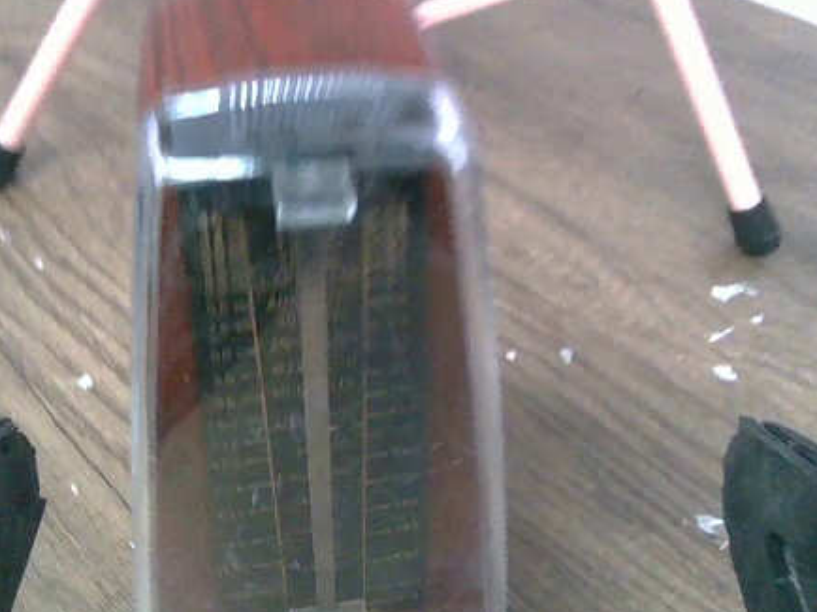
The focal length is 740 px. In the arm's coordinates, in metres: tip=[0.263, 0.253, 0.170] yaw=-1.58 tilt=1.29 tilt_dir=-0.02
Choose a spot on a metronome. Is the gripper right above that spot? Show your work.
Metronome: pixel (320, 501)
Spot straight below the gripper: (371, 566)
Gap right in the image ≈ -0.008 m
Gap up in the image ≈ 0.006 m
Image right, in the arm's axes = (cos(yaw), sin(yaw)) = (cos(-1.58), sin(-1.58)) = (-0.009, -1.000)
Image up, in the arm's axes = (-sin(yaw), cos(yaw)) = (1.000, -0.009)
Move = gap right × image right + gap up × image up = -0.008 × (-0.009, -1.000) + 0.006 × (1.000, -0.009) = (0.006, 0.008) m
Goal = tip + move = (0.263, 0.253) + (0.006, 0.008) = (0.269, 0.261) m
Length of the move = √(0.006² + 0.008²) = 0.010 m
Lined up (within 0.02 m)? 0.010 < 0.02, so yes
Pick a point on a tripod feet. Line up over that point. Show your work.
Tripod feet: pixel (755, 228)
Spot straight below the gripper: (371, 566)
Gap right in the image ≈ 0.176 m
Gap up in the image ≈ 0.193 m
Image right, in the arm's axes = (cos(yaw), sin(yaw)) = (cos(-1.58), sin(-1.58)) = (-0.009, -1.000)
Image up, in the arm's axes = (-sin(yaw), cos(yaw)) = (1.000, -0.009)
Move = gap right × image right + gap up × image up = 0.176 × (-0.009, -1.000) + 0.193 × (1.000, -0.009) = (0.191, -0.178) m
Goal = tip + move = (0.263, 0.253) + (0.191, -0.178) = (0.454, 0.075) m
Length of the move = √(0.191² + (-0.178)²) = 0.261 m
Lined up already (within 0.02 m)? 0.261 ≥ 0.02, so no
